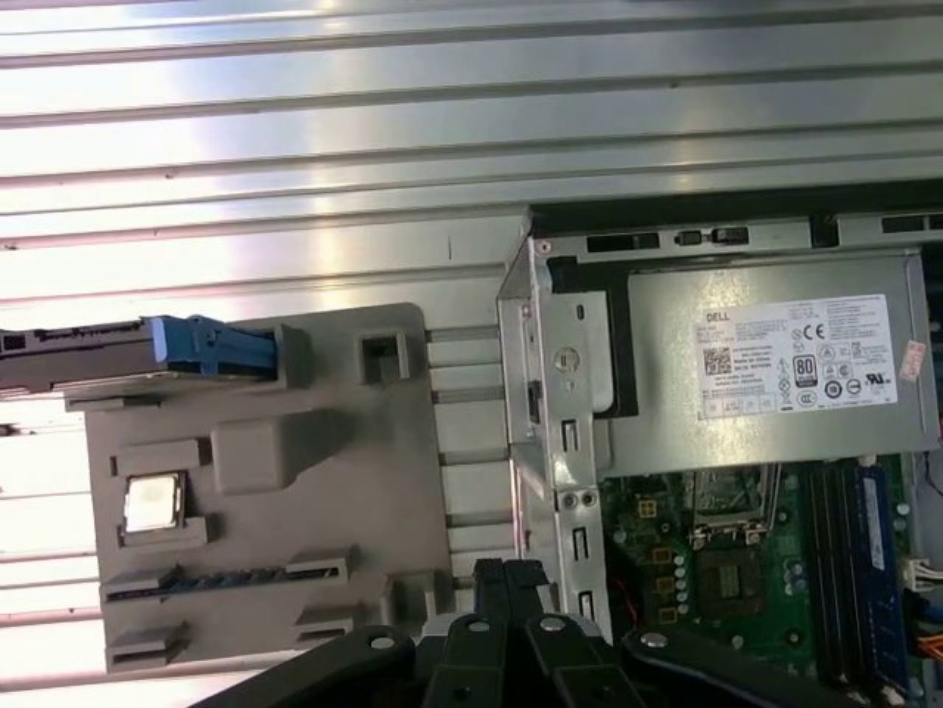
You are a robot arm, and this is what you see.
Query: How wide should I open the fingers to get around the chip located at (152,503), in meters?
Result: I'd estimate 0.035 m.
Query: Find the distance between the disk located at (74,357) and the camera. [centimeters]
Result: 21.9 cm or so.
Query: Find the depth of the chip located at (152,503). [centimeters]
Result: 35.3 cm.
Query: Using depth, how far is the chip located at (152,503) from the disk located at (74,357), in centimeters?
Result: Looks like 16.6 cm.
